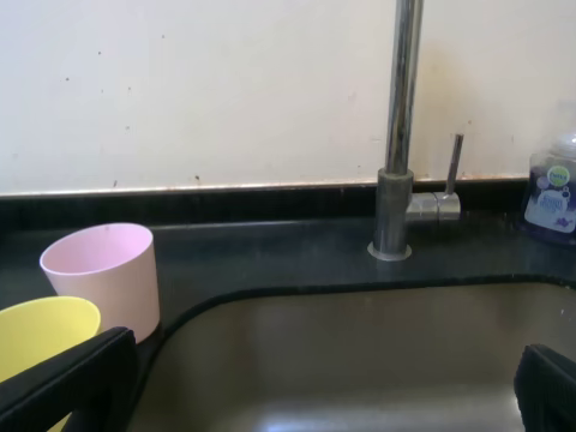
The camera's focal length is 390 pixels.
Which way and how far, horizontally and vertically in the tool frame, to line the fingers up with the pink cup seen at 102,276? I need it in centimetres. The in-plane displacement from the gripper axis to the pink cup seen at 102,276 amounts to 15.9cm left and 8.7cm down.
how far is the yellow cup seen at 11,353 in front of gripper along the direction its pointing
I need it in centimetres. Depth-wise, along the approach, the yellow cup seen at 11,353 lies in front of the fingers by 9.0cm.
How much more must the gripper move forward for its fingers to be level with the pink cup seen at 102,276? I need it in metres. Counting only the direction the gripper points, the pink cup seen at 102,276 is ahead of the jaw tips by 0.148m.
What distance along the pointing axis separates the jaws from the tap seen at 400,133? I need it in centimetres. Ignoring sideways offset, the tap seen at 400,133 is ahead of the fingertips along the tool axis by 30.4cm.
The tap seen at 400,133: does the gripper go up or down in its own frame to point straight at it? In the gripper's frame, pointing straight at the tap seen at 400,133 requires the gripper to move down.
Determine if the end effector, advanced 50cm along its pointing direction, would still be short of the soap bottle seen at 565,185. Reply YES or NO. NO
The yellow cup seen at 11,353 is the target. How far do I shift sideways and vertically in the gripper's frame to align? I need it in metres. Aligning the claw with the yellow cup seen at 11,353 in the tool frame takes 0.185m left and 0.099m down.
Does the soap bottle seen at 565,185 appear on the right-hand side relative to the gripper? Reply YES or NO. YES
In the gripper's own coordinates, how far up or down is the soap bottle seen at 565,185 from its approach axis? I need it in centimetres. The TCP, moving up or down in gripper coordinates to center on the soap bottle seen at 565,185, needs to go 10.0cm down.
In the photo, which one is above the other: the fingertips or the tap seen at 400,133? In the photo, the tap seen at 400,133 is above the fingertips.
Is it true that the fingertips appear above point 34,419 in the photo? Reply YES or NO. YES.
